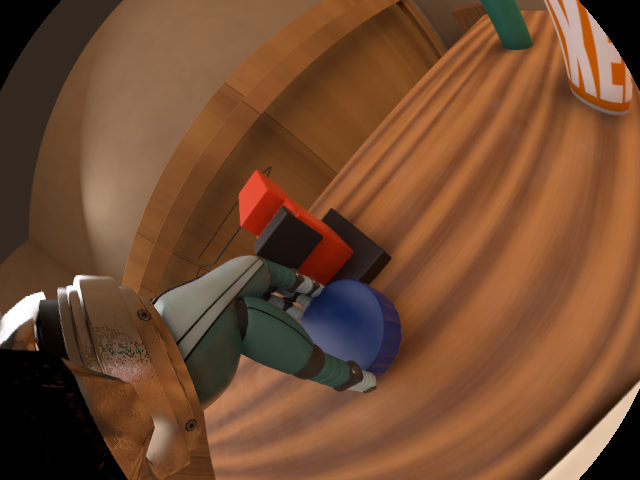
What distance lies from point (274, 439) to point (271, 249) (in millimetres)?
224

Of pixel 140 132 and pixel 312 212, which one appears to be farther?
pixel 140 132

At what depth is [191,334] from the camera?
0.050 metres

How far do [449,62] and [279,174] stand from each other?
35.94 inches

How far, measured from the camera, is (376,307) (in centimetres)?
12.7

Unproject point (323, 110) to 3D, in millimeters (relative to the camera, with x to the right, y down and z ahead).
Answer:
(18, -671, 961)

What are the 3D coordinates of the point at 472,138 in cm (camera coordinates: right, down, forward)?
(16.8, -11.2, 17.3)

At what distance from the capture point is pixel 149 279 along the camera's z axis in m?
0.812

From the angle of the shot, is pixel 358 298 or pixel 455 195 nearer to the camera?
pixel 358 298

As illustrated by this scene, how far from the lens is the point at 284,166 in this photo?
1.035m

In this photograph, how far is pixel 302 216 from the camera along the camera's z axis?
0.169 m

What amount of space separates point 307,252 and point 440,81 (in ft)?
1.215

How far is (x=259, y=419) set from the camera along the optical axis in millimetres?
196

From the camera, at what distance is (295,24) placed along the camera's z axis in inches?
26.42

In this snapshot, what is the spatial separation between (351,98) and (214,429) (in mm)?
1384

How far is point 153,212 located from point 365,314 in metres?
1.173

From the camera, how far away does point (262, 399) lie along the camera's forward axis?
21.3cm

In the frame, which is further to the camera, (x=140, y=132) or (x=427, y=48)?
(x=427, y=48)

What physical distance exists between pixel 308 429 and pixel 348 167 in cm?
35.7

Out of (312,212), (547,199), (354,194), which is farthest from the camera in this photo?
(312,212)

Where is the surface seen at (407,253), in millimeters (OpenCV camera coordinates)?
(79, 12, 181)

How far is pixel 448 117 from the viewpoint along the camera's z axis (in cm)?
21.2

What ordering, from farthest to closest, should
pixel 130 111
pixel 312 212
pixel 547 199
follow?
pixel 130 111 > pixel 312 212 > pixel 547 199
